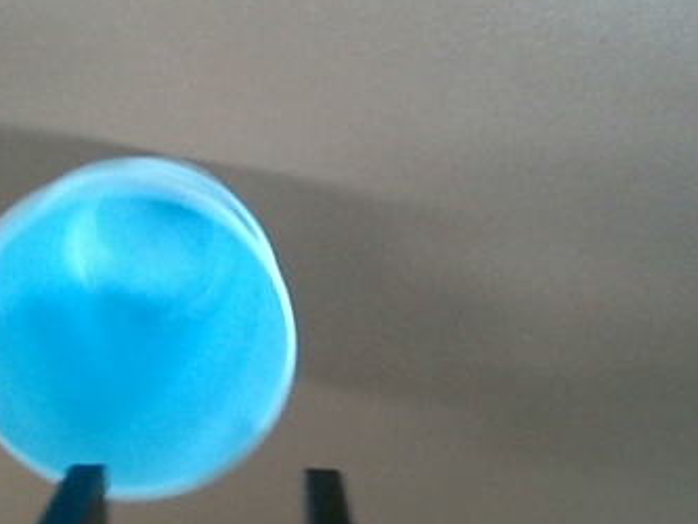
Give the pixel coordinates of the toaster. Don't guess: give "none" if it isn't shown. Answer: none
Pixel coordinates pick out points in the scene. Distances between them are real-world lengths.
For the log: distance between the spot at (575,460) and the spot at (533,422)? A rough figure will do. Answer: 1 inch.
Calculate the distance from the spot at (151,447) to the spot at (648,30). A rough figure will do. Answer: 9 inches.
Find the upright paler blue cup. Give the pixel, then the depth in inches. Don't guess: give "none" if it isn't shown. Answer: (124,328), 11 inches
